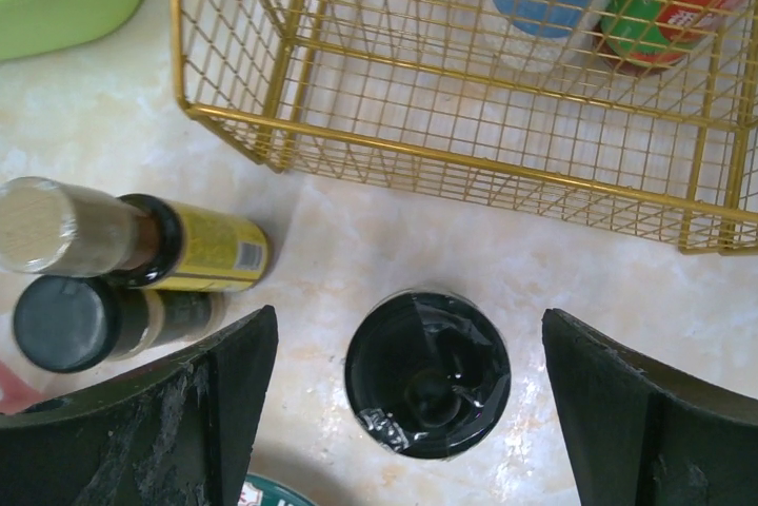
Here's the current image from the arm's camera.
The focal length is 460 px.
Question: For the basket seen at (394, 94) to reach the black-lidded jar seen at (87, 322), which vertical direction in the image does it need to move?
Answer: down

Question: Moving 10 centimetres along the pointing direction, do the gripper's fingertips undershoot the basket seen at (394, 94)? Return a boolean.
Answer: True

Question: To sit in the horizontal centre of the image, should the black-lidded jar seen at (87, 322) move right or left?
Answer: right

